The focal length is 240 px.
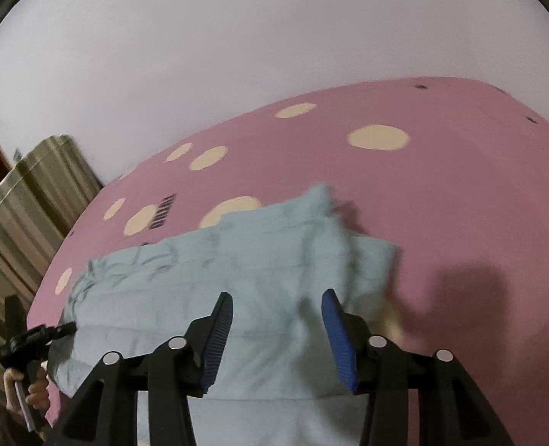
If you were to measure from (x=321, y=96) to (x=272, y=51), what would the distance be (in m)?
0.222

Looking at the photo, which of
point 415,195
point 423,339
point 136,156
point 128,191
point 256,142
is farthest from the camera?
point 136,156

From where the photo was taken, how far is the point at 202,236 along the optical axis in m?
0.291

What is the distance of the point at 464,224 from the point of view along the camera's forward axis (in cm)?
20.4

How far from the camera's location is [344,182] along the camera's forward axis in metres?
0.324

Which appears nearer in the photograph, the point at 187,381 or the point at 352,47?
the point at 187,381

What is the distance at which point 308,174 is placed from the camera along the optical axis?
0.366 meters

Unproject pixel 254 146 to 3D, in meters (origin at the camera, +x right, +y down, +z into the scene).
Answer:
(-0.046, -0.174, 0.516)

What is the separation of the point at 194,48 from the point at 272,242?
761 millimetres

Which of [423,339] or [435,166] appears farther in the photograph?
[435,166]

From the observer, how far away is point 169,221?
42.6cm

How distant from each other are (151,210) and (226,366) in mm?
443

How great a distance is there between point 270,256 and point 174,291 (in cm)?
11.9

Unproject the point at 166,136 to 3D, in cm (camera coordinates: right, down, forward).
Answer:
(-44.4, -35.9, 85.0)

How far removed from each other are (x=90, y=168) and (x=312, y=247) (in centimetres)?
133.5

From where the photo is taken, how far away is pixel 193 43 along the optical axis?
23.08 inches

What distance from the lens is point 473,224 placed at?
0.198 m

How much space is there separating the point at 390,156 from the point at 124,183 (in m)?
0.931

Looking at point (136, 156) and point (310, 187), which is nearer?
point (310, 187)

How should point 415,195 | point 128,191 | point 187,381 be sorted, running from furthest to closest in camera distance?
point 128,191, point 415,195, point 187,381

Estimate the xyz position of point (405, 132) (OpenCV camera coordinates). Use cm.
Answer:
(24.3, -17.4, 36.7)

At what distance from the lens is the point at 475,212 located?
20.8cm

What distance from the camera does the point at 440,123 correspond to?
35.8 cm
